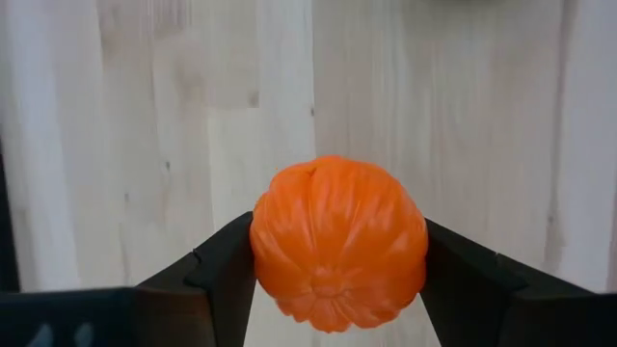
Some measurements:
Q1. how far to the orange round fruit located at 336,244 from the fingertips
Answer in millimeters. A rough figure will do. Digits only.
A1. 38

